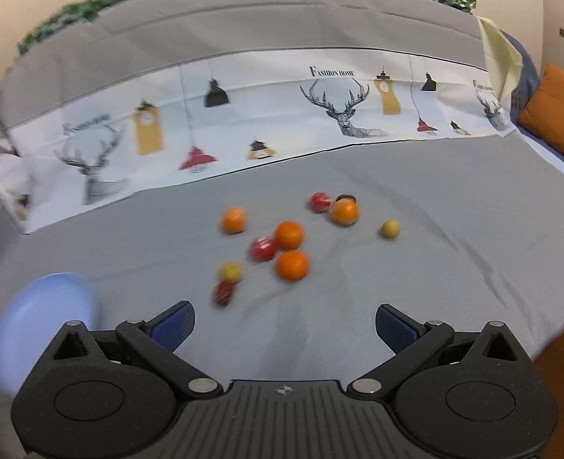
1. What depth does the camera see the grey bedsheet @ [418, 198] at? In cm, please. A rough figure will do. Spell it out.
forty-two centimetres
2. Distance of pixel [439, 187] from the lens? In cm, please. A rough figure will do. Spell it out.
forty-four centimetres
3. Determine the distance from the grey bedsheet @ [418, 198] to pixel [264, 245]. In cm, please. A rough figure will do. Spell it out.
twenty-seven centimetres
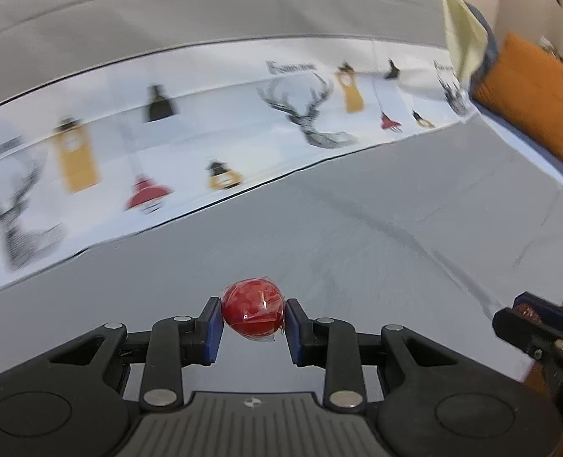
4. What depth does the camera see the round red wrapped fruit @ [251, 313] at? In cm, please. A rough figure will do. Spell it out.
thirteen centimetres
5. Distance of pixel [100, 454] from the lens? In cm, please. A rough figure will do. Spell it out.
four centimetres
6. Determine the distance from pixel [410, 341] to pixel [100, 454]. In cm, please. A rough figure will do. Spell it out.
nine centimetres
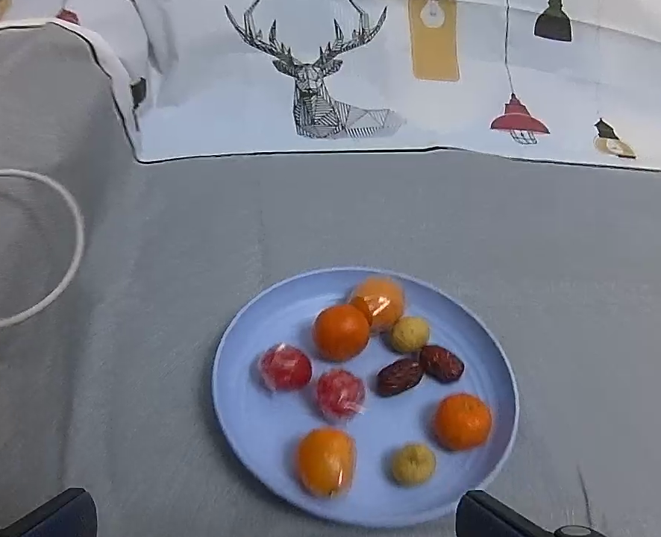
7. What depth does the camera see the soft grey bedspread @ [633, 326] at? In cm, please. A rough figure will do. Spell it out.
forty-three centimetres
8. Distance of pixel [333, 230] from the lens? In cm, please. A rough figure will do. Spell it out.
forty-eight centimetres
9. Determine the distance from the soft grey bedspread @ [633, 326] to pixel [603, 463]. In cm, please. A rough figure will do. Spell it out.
fifteen centimetres
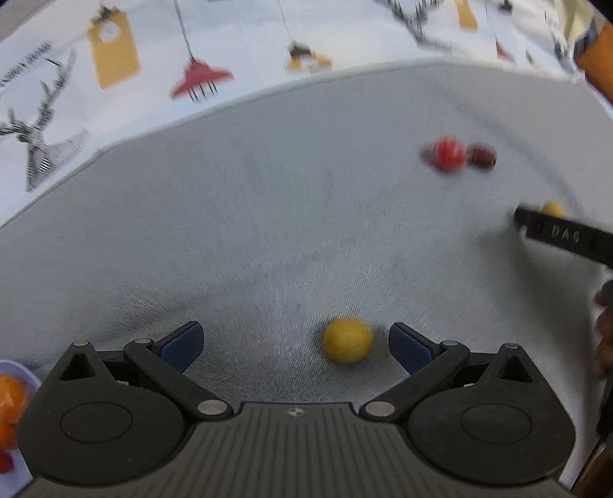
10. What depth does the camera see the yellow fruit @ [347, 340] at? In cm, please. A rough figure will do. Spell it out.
fourteen centimetres
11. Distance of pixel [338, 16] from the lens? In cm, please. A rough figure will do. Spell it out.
thirty centimetres
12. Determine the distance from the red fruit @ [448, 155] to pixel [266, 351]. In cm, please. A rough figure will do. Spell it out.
twenty centimetres
